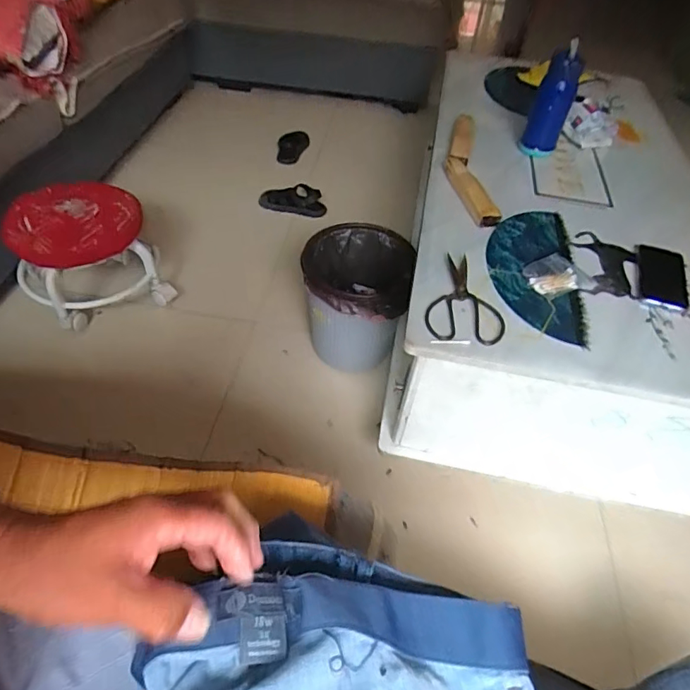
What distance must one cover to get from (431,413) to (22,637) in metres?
0.643

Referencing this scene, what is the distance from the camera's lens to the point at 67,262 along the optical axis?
104.8cm

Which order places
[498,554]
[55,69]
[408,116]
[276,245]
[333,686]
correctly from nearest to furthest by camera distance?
[333,686] → [498,554] → [55,69] → [276,245] → [408,116]

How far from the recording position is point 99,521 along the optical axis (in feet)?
0.915

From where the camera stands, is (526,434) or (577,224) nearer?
(526,434)

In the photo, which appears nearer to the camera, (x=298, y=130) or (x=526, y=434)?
(x=526, y=434)

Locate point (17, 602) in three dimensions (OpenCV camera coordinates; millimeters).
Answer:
(-176, 138, 263)

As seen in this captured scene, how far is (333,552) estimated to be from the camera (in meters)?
0.403

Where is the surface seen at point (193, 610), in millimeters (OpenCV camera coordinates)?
(-92, 161, 297)

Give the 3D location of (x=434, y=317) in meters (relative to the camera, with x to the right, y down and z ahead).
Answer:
(0.135, -0.041, 0.738)

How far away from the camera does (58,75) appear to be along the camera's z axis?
124.8 centimetres

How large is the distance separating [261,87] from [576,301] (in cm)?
194.5

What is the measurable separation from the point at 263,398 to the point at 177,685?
83.2 cm

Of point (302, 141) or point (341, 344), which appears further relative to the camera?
point (302, 141)

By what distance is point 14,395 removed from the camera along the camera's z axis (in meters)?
1.075

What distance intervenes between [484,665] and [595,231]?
2.707 feet

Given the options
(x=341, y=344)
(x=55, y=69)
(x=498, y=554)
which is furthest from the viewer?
(x=55, y=69)

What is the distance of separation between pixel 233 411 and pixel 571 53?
1051 mm

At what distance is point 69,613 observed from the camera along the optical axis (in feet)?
0.879

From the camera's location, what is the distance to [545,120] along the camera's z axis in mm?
1074

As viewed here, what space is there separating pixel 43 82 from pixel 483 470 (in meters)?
1.351

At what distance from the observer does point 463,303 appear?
758 mm

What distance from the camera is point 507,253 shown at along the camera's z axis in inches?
34.12
